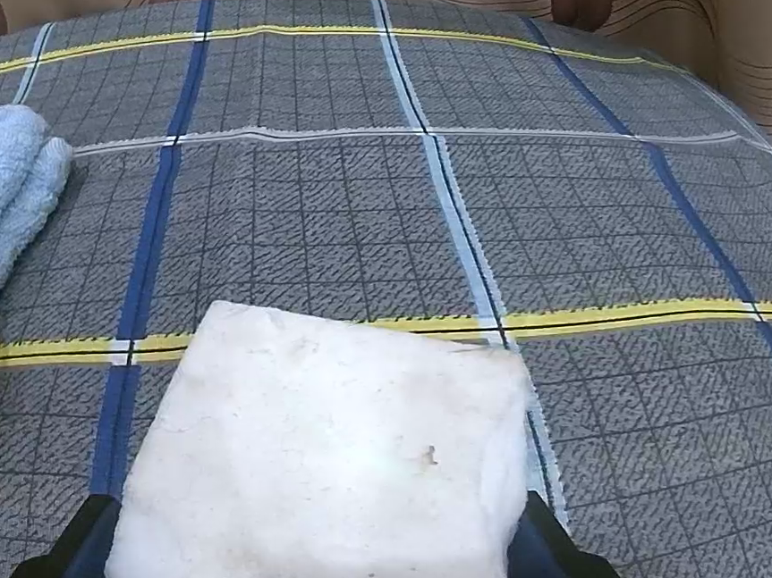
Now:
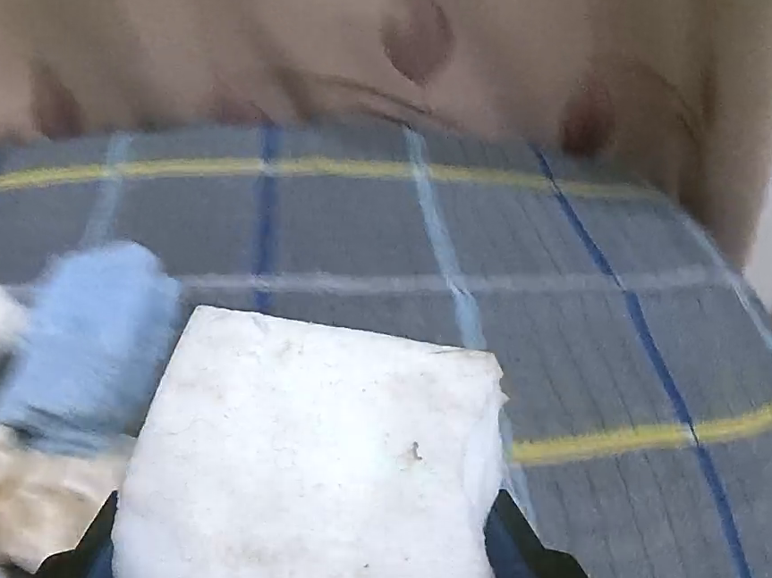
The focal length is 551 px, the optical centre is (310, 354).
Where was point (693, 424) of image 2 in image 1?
[753, 299]
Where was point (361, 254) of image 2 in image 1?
[305, 106]
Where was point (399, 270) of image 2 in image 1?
[354, 123]
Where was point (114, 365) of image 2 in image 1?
out of view
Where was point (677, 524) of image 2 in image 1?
[753, 429]
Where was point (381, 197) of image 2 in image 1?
[335, 55]
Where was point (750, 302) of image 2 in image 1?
out of view
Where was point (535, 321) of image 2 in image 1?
[532, 170]
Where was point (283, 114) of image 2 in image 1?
out of view
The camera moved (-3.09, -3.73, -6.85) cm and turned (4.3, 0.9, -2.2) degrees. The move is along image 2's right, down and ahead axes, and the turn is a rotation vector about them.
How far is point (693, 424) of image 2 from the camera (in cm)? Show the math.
In image 1: (753, 299)
Lens distortion: too large to triangulate
Depth by eye ≈ 22.4 cm
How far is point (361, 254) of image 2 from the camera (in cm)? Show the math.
In image 1: (305, 106)
Lens distortion: too large to triangulate
Depth by eye ≈ 30.5 cm
